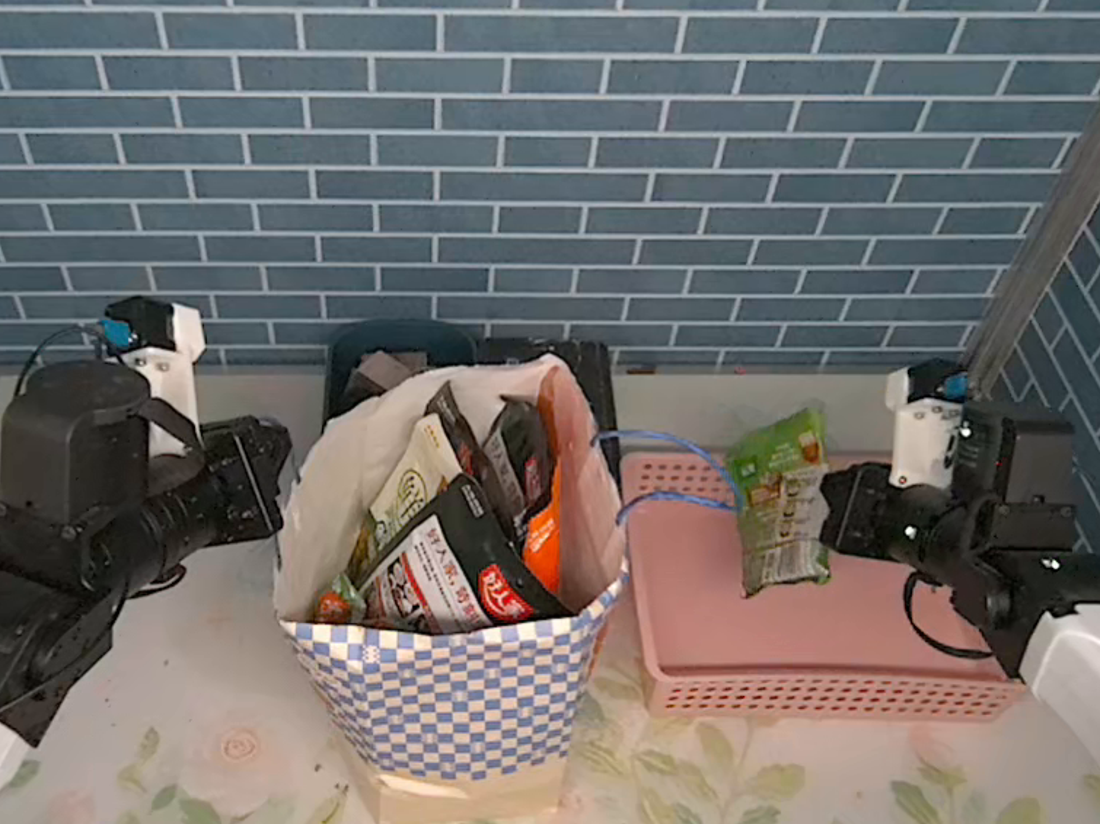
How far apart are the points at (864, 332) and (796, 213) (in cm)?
21.4
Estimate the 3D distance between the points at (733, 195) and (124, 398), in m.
0.789
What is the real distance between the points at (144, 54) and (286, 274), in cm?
27.5
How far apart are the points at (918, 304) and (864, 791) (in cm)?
57.0
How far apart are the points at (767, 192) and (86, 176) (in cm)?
69.1
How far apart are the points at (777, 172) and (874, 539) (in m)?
0.471
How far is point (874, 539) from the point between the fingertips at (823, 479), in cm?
11.0
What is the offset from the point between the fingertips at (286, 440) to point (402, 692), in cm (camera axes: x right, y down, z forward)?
7.5, 17.4, 5.0
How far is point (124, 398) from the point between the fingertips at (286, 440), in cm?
20.2
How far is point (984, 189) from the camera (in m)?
1.089
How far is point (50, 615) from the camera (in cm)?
46.6
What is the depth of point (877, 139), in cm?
104.4
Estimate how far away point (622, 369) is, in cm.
127.7
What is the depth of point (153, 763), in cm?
93.6
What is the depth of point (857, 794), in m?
0.921
